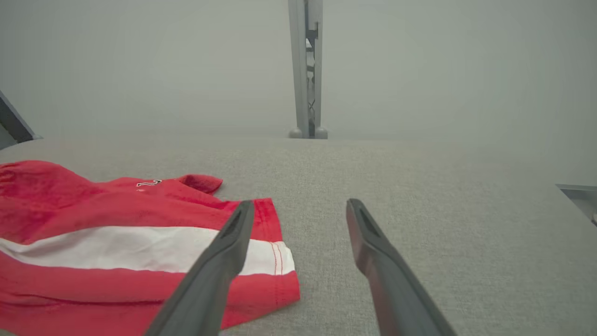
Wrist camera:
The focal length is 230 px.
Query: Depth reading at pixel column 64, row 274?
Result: 17.5 centimetres
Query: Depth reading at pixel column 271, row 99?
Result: 64.3 centimetres
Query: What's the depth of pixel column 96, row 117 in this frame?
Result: 73.5 centimetres
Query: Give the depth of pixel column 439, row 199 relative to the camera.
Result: 27.3 centimetres
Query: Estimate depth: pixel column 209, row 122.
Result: 70.6 centimetres
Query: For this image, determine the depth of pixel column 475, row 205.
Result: 26.4 centimetres
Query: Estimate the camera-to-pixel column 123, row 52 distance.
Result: 60.2 centimetres
